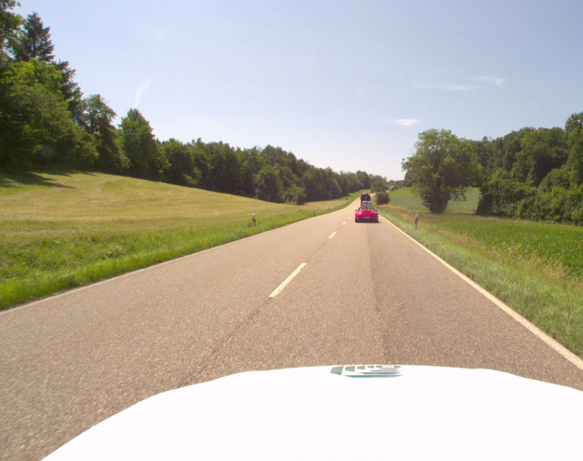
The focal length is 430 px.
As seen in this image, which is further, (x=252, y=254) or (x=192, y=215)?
(x=192, y=215)

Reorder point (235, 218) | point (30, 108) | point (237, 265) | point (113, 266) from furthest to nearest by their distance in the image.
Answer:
point (30, 108) > point (235, 218) > point (237, 265) > point (113, 266)

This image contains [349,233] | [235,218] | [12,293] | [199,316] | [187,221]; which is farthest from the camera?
[235,218]

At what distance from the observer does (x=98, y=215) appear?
2185 cm

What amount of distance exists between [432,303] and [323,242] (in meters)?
10.8

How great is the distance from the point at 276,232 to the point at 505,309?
17.8 m

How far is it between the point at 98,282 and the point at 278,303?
4305 mm

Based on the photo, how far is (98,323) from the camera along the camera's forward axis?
6.19 m

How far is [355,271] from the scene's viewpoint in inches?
380

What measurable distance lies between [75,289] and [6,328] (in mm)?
2627

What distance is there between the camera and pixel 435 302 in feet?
21.2

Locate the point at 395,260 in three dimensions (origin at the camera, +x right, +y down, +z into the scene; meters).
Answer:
(2.87, 0.78, 11.43)

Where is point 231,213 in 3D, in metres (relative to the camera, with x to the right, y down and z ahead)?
(-4.42, -1.37, 35.65)

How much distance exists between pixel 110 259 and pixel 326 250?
6234 millimetres

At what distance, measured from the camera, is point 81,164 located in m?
78.6

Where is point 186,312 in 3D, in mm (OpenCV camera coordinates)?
(-1412, 1135, 6584)

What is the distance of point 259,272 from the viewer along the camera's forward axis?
1001 cm

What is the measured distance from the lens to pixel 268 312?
6.35 meters

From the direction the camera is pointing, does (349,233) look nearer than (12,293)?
No

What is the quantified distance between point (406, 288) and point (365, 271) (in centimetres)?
197

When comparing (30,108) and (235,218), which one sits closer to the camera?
(235,218)

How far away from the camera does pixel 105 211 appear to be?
81.9ft

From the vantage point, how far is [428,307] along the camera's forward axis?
6.14m
